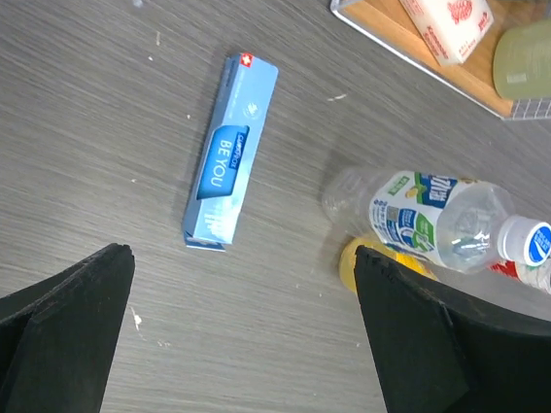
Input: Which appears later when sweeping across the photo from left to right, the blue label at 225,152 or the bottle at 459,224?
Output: the bottle
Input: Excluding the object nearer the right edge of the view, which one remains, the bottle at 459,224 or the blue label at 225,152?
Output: the blue label
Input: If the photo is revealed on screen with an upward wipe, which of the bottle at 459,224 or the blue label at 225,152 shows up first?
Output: the bottle
